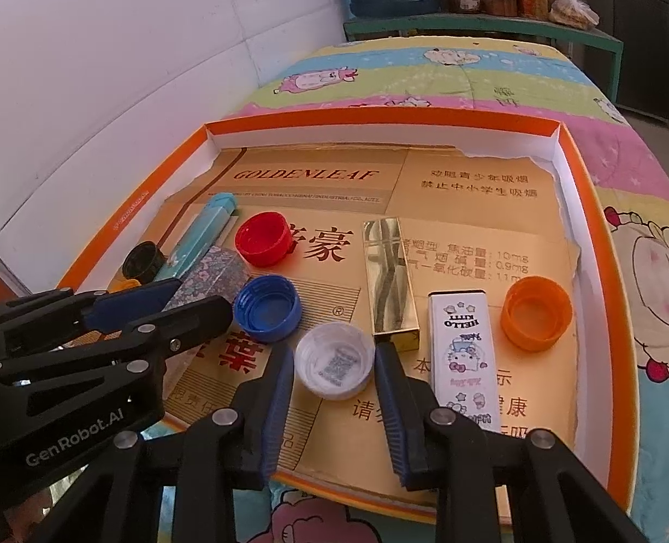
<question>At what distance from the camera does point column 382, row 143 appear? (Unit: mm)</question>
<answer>239 mm</answer>
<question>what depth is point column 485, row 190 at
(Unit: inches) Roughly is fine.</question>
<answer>7 in</answer>
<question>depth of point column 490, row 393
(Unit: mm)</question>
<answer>102 mm</answer>
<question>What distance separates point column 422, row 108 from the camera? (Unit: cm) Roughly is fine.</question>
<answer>21 cm</answer>
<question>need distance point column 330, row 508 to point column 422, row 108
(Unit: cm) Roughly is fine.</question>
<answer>23 cm</answer>
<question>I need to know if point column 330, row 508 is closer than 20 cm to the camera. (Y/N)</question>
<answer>Y</answer>
